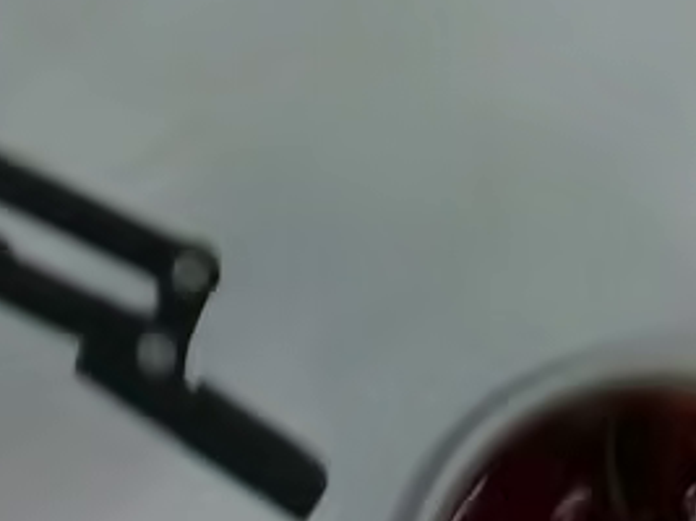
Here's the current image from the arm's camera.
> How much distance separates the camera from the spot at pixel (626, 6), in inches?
Approximately 12.9in.
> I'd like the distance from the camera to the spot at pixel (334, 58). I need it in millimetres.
The depth is 331mm.
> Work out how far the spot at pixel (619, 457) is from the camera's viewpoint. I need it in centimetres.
The depth is 30.5cm.
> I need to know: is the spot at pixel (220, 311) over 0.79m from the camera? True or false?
false
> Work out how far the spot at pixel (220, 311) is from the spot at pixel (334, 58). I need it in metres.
~0.058m
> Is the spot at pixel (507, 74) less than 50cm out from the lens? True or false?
true
